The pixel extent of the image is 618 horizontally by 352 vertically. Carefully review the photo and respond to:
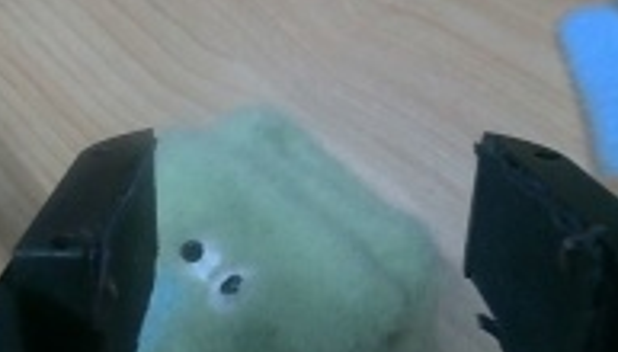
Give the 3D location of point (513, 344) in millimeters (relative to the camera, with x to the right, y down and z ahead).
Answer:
(26, 22, 94)

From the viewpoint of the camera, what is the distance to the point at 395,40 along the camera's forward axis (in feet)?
0.715

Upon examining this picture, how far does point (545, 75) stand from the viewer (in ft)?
0.677

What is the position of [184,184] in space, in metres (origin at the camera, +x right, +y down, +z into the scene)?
(-0.025, 0.002, 0.137)

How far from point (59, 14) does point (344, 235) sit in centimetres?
15.6

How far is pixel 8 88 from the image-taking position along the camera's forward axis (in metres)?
0.220

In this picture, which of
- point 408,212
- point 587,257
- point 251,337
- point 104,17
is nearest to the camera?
point 587,257

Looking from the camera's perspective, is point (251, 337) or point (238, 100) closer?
point (251, 337)

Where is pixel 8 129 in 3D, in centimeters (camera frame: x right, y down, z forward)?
(-9.5, -1.5, 21.1)

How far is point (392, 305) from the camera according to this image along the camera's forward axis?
5.05 inches

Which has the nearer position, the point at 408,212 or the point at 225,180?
the point at 225,180

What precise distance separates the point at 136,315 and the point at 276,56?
0.471 feet

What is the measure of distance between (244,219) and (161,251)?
0.017 meters

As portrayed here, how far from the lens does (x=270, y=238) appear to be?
5.20 inches

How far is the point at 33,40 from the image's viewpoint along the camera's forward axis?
231 mm

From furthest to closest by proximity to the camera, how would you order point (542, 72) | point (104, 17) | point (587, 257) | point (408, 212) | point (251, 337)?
point (104, 17), point (542, 72), point (408, 212), point (251, 337), point (587, 257)

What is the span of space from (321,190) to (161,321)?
0.041m

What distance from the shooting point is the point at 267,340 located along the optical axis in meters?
0.125

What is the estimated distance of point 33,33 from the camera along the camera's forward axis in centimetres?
23.3

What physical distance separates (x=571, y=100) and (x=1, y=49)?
7.20 inches

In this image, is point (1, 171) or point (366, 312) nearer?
point (366, 312)

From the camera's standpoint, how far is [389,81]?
0.210 meters

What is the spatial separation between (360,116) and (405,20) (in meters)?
0.040
